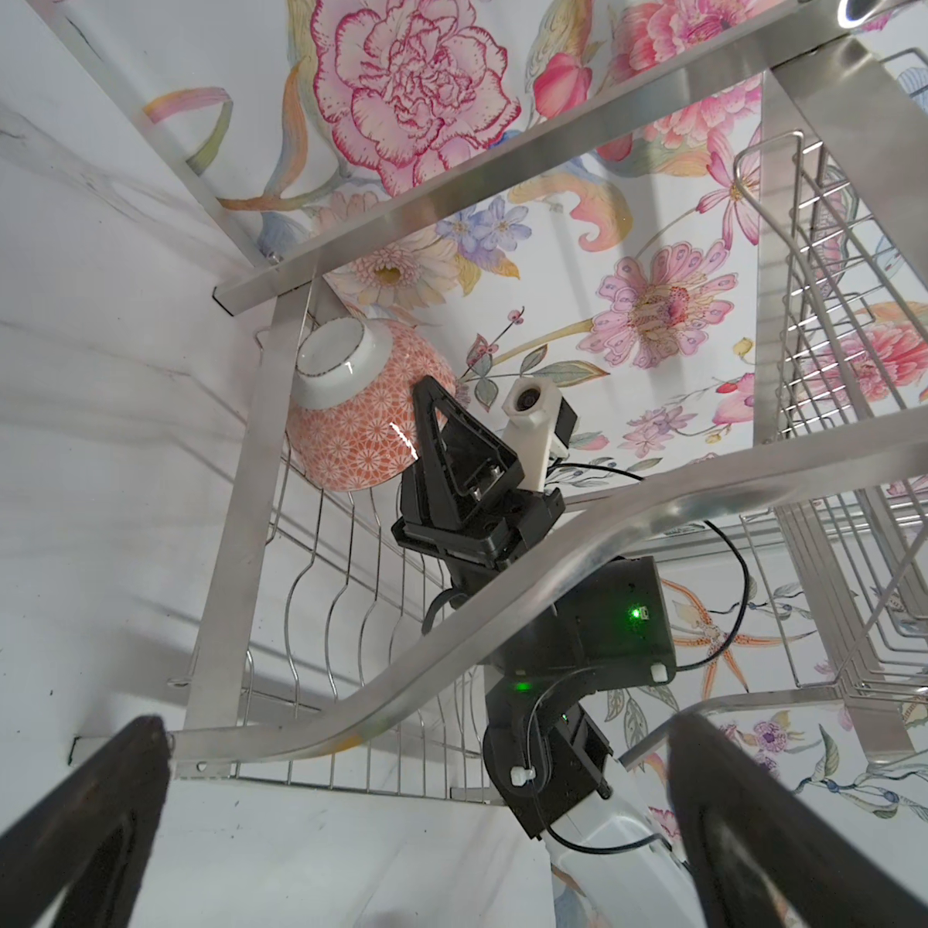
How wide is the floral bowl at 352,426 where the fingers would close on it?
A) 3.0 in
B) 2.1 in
A
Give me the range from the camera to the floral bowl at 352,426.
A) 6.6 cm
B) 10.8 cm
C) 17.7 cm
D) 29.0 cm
D
